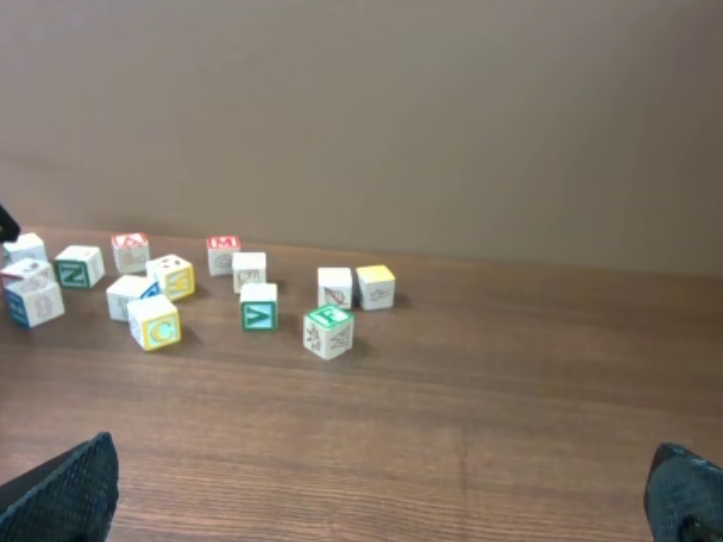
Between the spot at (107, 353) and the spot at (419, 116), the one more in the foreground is the spot at (107, 353).
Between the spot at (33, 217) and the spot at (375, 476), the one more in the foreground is the spot at (375, 476).
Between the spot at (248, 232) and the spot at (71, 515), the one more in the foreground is the spot at (71, 515).
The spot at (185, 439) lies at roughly 35cm from the camera.
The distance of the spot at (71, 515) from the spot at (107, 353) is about 38cm.
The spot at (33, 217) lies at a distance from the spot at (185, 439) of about 43cm.
